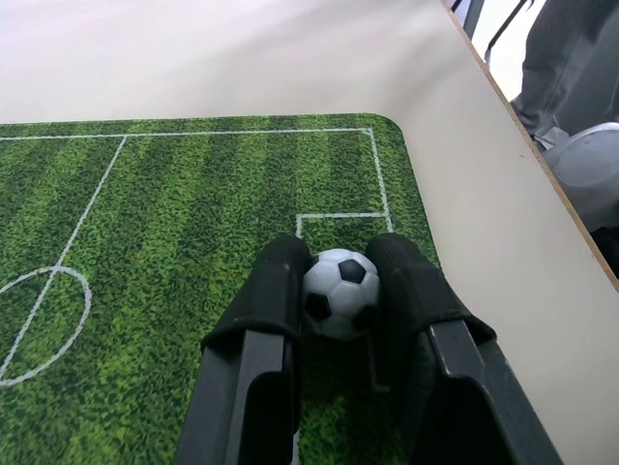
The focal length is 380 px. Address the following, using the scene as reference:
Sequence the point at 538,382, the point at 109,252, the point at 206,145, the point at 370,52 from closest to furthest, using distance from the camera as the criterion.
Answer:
the point at 538,382, the point at 109,252, the point at 206,145, the point at 370,52

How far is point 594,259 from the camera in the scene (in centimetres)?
11.1

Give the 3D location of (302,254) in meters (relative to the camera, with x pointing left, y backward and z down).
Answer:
(0.002, -0.089, 0.005)

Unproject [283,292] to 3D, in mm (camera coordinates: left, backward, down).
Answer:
(5, -70, 11)

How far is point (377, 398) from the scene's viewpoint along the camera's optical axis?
8.2 centimetres

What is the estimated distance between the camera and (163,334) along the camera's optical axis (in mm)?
95

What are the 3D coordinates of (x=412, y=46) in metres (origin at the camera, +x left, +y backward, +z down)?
(-0.057, -0.211, -0.104)

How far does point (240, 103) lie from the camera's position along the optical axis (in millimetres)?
177

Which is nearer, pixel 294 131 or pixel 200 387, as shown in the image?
pixel 200 387

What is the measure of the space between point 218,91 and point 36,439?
6.08 inches

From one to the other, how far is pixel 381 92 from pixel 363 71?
0.081 feet

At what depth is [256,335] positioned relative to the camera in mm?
61

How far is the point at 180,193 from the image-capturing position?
0.13 meters

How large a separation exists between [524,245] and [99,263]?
12.9 centimetres

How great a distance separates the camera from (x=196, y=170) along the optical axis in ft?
0.46

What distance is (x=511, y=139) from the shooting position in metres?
0.15

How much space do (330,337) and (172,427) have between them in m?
0.04

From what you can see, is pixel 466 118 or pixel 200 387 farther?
pixel 466 118

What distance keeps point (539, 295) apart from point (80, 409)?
0.12 m

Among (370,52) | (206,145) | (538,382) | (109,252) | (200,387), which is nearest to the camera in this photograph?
(200,387)

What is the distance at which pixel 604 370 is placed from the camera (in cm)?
9.0

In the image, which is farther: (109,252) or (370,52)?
(370,52)

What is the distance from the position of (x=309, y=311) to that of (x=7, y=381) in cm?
7.7
